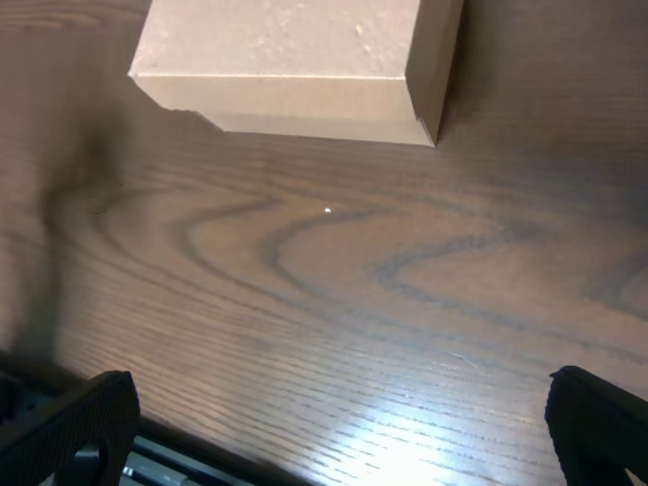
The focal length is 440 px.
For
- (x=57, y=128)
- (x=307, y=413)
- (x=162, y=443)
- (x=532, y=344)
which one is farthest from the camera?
(x=57, y=128)

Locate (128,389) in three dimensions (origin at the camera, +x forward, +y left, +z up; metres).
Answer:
(0.095, 0.042, -0.031)

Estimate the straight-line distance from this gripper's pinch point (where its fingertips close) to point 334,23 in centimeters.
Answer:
21.5

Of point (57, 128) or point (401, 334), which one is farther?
point (57, 128)

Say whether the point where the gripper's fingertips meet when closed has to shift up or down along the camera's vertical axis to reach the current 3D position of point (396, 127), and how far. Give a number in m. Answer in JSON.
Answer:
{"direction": "up", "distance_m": 0.113}

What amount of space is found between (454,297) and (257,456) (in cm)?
19.0

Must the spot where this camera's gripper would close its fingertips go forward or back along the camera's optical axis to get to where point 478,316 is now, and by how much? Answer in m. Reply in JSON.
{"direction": "forward", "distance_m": 0.190}

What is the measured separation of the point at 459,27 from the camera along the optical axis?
32.3 centimetres

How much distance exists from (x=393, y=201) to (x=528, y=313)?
0.119 metres

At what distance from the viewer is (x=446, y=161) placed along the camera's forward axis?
0.310 m

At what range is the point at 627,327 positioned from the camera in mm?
251

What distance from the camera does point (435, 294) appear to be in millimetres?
298

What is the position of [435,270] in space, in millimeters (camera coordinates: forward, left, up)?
(301, -77, -19)

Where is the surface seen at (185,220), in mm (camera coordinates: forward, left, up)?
(397, 124, 20)

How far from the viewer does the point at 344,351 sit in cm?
31.7

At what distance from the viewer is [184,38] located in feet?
0.936

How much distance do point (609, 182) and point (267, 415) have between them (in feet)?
0.936

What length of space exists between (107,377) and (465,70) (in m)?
0.311

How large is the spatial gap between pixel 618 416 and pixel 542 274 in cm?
22.2

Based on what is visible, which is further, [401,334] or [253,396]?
[253,396]

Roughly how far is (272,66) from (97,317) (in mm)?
302

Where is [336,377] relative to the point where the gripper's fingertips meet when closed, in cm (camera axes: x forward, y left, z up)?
(22.2, -0.7, -6.3)

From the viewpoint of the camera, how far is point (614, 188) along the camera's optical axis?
0.868 ft

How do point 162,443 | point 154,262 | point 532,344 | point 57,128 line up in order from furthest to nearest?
point 57,128 → point 154,262 → point 162,443 → point 532,344

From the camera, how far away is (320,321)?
0.328 m

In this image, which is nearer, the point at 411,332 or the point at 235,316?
the point at 411,332

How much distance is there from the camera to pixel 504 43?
0.308 metres
